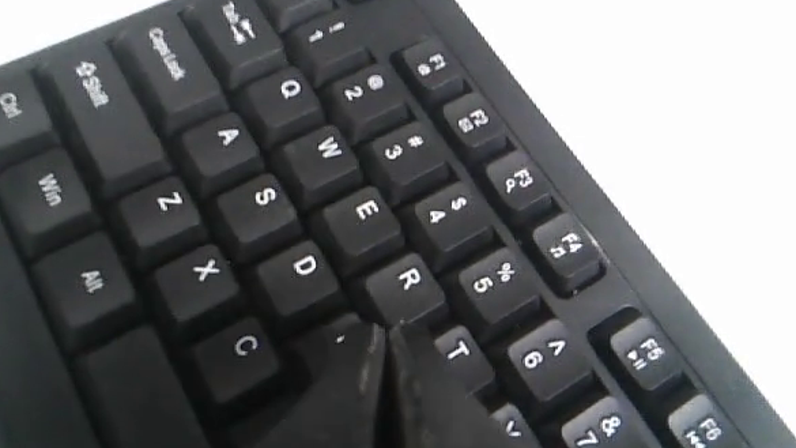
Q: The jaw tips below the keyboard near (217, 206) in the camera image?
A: Yes.
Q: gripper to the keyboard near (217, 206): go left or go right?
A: Left.
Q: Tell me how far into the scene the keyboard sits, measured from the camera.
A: About 15.2 cm.
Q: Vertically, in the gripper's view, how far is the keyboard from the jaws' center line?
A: Up by 2.3 cm.
